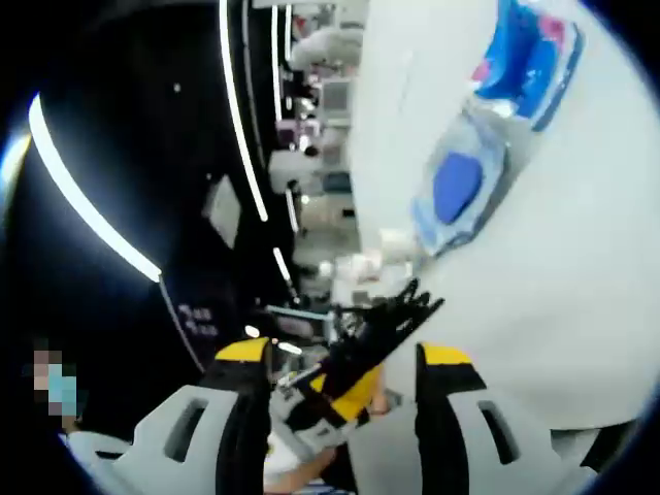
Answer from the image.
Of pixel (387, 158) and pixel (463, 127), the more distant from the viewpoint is pixel (387, 158).
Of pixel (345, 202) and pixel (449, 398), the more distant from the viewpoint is pixel (345, 202).
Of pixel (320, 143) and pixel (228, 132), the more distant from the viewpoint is pixel (228, 132).
